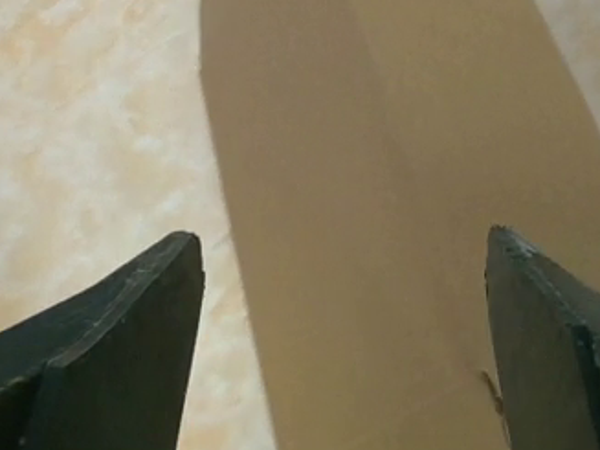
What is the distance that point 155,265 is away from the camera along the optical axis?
12.3cm

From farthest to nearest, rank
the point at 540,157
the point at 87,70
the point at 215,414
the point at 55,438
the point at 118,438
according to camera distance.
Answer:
1. the point at 87,70
2. the point at 215,414
3. the point at 540,157
4. the point at 118,438
5. the point at 55,438

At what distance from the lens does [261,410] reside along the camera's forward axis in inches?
17.29

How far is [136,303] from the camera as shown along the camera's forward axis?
0.11 meters

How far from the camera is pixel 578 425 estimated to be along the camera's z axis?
9.0 centimetres

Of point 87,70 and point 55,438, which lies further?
point 87,70

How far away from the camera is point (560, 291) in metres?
0.11

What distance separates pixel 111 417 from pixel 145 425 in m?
0.02

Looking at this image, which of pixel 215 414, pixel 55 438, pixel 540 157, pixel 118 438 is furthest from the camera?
pixel 215 414

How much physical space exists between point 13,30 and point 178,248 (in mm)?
589

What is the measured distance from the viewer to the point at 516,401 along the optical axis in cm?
12.3

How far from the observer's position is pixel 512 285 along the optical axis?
12.3cm

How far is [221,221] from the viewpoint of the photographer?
1.608 feet

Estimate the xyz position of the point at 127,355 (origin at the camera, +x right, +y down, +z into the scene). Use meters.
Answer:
(-0.024, 0.018, 0.103)

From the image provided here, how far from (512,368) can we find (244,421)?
0.34 meters

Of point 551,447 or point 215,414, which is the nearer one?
point 551,447

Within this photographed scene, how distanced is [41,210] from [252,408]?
0.24m

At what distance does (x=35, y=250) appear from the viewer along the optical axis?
552 millimetres

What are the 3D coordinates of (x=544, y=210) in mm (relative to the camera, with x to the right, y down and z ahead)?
(70, -4, 203)

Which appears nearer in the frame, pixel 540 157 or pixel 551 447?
pixel 551 447

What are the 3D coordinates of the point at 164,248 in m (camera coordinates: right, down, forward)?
(-0.025, 0.004, 0.133)

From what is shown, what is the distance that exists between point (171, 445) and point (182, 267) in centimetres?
3.1

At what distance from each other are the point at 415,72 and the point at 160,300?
148mm
